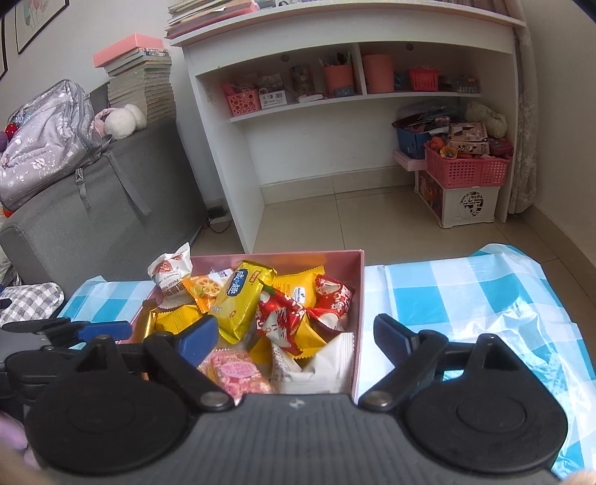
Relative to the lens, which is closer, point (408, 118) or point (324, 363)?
point (324, 363)

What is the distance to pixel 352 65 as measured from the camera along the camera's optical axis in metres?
0.82

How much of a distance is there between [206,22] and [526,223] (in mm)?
1213

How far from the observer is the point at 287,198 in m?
1.25

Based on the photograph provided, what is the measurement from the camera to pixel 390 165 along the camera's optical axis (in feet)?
3.78

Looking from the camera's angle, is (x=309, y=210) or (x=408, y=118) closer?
(x=408, y=118)

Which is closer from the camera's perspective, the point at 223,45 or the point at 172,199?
the point at 223,45

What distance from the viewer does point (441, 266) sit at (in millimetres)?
312

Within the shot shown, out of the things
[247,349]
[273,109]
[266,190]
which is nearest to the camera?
[247,349]

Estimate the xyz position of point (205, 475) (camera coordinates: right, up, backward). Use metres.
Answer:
(-0.015, -0.037, -0.034)

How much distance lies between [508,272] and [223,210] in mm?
1140

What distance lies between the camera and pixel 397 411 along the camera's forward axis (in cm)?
5.3

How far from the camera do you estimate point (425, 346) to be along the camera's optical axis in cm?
8.0

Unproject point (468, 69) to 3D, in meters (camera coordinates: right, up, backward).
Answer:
(0.671, 0.712, -0.733)

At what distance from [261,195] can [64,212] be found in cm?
87.6

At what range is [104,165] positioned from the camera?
0.58 meters

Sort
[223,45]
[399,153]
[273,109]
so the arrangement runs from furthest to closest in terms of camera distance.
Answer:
[399,153]
[273,109]
[223,45]

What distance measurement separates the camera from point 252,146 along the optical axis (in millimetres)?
1114

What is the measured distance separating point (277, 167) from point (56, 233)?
0.93 m

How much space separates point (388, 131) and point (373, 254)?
1.890 feet

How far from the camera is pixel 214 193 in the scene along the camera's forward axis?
1.19 metres

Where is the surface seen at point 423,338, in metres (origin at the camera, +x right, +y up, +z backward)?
(0.046, -0.030, -0.088)

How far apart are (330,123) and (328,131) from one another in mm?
34
